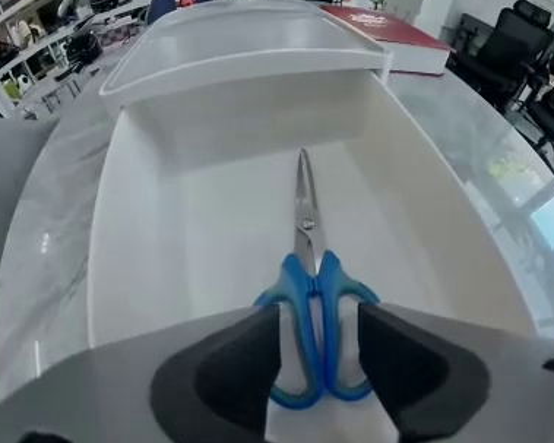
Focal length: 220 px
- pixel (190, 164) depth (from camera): 164 mm
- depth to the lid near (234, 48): 129 mm
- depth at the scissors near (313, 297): 112 mm
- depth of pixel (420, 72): 268 mm
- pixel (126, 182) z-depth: 110 mm
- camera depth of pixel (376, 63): 118 mm
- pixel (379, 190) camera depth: 140 mm
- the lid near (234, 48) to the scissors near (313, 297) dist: 168 mm
